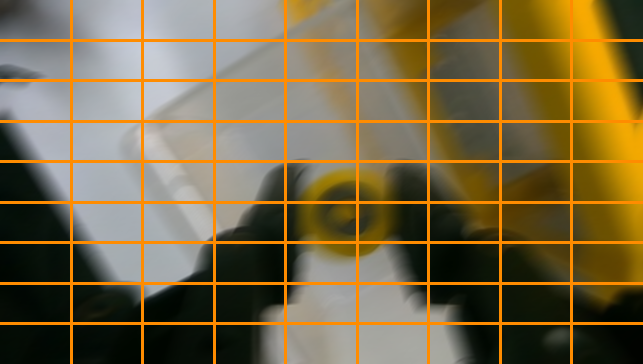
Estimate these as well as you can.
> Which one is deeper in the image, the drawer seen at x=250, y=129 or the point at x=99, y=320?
drawer seen at x=250, y=129
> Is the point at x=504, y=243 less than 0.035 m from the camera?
no
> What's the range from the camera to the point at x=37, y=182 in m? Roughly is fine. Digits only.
0.43
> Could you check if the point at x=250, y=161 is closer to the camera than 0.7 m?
yes
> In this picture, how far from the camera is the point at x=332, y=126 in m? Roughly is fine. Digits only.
0.39
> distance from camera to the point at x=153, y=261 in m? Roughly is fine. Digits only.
0.39
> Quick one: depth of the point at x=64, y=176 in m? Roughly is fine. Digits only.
0.37
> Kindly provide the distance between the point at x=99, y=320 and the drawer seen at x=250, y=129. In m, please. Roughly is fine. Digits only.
0.35
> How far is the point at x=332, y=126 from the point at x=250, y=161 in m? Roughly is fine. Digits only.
0.10
